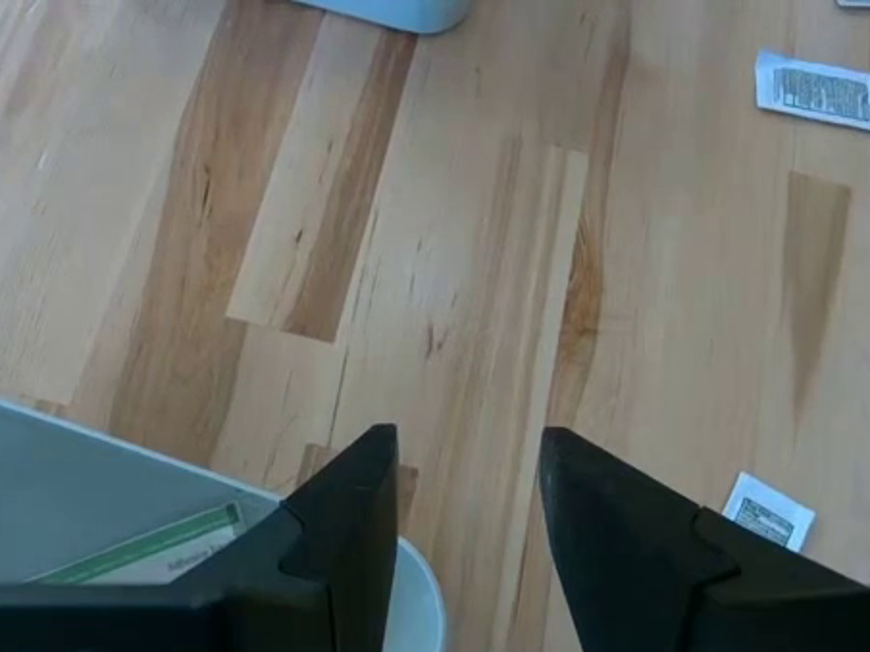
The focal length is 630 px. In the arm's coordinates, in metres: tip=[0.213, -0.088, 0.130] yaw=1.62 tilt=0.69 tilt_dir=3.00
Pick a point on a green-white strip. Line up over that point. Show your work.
Green-white strip: pixel (218, 518)
Where the gripper would land: (396, 516)
Offset right in the image ≈ -0.063 m
Offset up in the image ≈ -0.002 m
Image right, in the arm's axes = (cos(yaw), sin(yaw)) = (cos(1.62), sin(1.62)) = (-0.049, 0.999)
Image up, in the arm's axes = (-sin(yaw), cos(yaw)) = (-0.999, -0.049)
Move = offset right × image right + offset up × image up = -0.063 × (-0.049, 0.999) + (-0.002) × (-0.999, -0.049) = (0.005, -0.063) m
Goal = tip + move = (0.213, -0.088) + (0.005, -0.063) = (0.218, -0.151) m
Length of the move = √(0.005² + (-0.063)²) = 0.063 m
Already lined up (within 0.02 m)? 0.063 ≥ 0.02, so no
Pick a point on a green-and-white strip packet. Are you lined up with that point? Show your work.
Green-and-white strip packet: pixel (151, 558)
Where the gripper would land: (396, 516)
Offset right in the image ≈ -0.086 m
Offset up in the image ≈ -0.016 m
Image right, in the arm's axes = (cos(yaw), sin(yaw)) = (cos(1.62), sin(1.62)) = (-0.049, 0.999)
Image up, in the arm's axes = (-sin(yaw), cos(yaw)) = (-0.999, -0.049)
Move = offset right × image right + offset up × image up = -0.086 × (-0.049, 0.999) + (-0.016) × (-0.999, -0.049) = (0.020, -0.085) m
Goal = tip + move = (0.213, -0.088) + (0.020, -0.085) = (0.233, -0.173) m
Length of the move = √(0.020² + (-0.085)²) = 0.087 m
Lined up (within 0.02 m)? 0.087 ≥ 0.02, so no
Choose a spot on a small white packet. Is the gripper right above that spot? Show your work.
Small white packet: pixel (809, 89)
Where the gripper would land: (396, 516)
Offset right in the image ≈ 0.196 m
Offset up in the image ≈ 0.202 m
Image right, in the arm's axes = (cos(yaw), sin(yaw)) = (cos(1.62), sin(1.62)) = (-0.049, 0.999)
Image up, in the arm's axes = (-sin(yaw), cos(yaw)) = (-0.999, -0.049)
Move = offset right × image right + offset up × image up = 0.196 × (-0.049, 0.999) + 0.202 × (-0.999, -0.049) = (-0.211, 0.186) m
Goal = tip + move = (0.213, -0.088) + (-0.211, 0.186) = (0.002, 0.098) m
Length of the move = √((-0.211)² + 0.186²) = 0.281 m
Lined up (within 0.02 m)? 0.281 ≥ 0.02, so no
